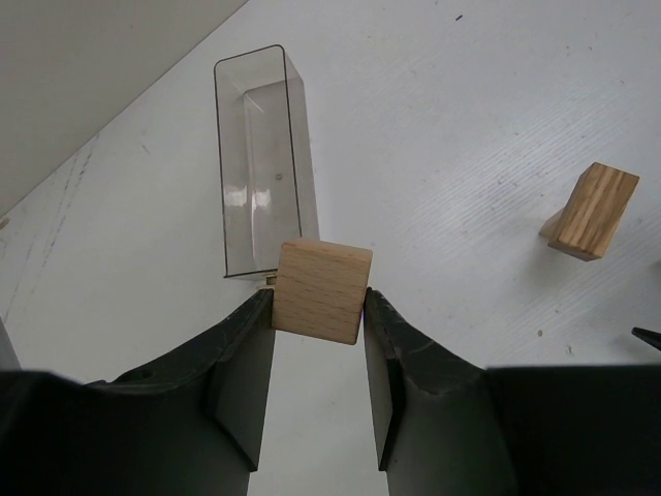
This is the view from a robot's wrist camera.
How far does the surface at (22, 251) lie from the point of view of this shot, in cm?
53.2 cm
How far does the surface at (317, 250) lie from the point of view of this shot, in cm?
13.2 cm
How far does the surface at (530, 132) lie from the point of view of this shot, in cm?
38.3 cm
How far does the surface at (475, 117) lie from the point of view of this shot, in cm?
39.9 cm
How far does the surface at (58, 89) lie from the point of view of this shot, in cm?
43.8 cm
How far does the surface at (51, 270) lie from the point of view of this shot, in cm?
51.7 cm
